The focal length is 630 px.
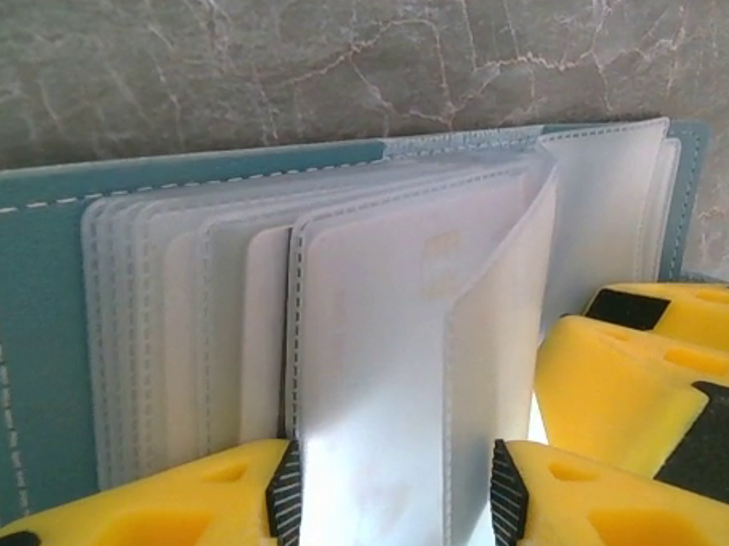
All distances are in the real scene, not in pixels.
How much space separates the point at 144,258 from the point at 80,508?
29 millimetres

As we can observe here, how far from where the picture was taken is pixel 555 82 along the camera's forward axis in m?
0.124

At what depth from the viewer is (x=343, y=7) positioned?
91mm

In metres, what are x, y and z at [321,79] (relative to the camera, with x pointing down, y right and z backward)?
(-0.029, -0.007, -0.094)

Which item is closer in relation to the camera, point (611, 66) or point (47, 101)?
point (47, 101)

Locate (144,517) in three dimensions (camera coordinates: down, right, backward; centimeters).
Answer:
(2.7, -2.4, -7.3)

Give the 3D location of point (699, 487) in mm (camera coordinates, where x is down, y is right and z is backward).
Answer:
(33, 51, -95)

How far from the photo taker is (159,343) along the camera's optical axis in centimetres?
8.2

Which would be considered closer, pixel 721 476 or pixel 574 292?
pixel 721 476

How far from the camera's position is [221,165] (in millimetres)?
88

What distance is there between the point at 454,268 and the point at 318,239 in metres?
0.030

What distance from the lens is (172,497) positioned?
0.074 metres

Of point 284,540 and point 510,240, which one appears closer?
point 284,540

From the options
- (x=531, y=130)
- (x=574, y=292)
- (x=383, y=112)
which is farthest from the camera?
(x=574, y=292)

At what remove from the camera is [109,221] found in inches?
3.05

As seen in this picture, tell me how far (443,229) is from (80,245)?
53 mm

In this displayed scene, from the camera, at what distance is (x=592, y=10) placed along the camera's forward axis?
0.402 ft

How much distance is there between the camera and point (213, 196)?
0.083 metres

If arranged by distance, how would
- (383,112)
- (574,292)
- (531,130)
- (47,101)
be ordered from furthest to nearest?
(574,292)
(531,130)
(383,112)
(47,101)

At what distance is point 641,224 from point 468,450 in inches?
3.16

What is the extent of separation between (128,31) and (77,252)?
0.092 feet

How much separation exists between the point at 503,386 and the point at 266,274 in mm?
55

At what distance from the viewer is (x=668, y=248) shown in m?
0.172
